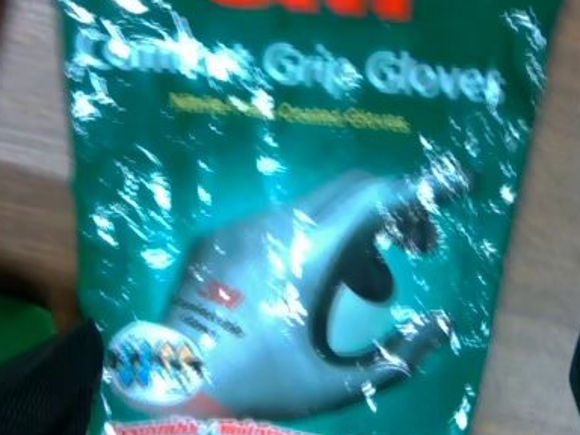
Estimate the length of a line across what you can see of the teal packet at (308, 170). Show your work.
Physical size ≈ 13.4 cm
Opposite edges: (76, 170), (521, 170)
Apparent size = 521 - 76 = 445 px
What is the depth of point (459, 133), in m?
0.14
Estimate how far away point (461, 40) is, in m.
0.13
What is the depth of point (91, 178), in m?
0.15
